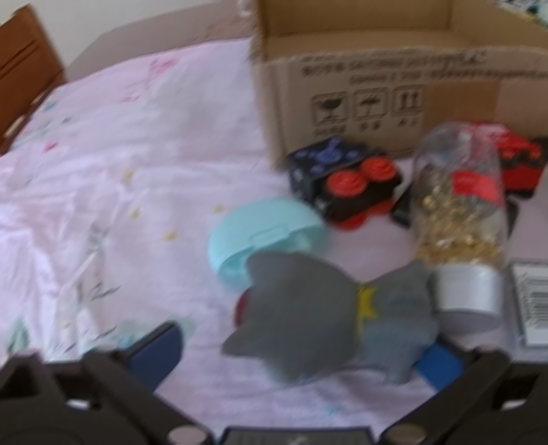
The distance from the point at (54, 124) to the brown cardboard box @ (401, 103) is 35 cm.
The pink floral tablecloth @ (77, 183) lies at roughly 26 cm from the camera.
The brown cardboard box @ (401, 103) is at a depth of 20 cm.
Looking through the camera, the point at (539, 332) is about 13 cm away.
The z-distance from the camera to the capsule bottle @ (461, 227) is 14 cm.
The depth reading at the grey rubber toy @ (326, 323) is 12 cm.
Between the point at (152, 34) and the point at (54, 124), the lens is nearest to the point at (54, 124).
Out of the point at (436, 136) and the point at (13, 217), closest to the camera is the point at (436, 136).
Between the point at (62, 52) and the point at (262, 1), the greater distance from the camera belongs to the point at (62, 52).
